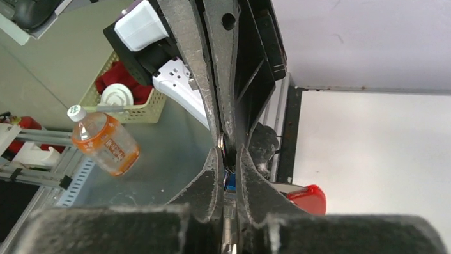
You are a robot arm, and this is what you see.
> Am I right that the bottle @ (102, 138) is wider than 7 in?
No.
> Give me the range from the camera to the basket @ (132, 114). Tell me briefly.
I'd estimate 28.6 in.
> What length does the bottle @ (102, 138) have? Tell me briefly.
7.4 in or so.
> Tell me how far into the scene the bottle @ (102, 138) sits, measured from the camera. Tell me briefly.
22.5 in, roughly.
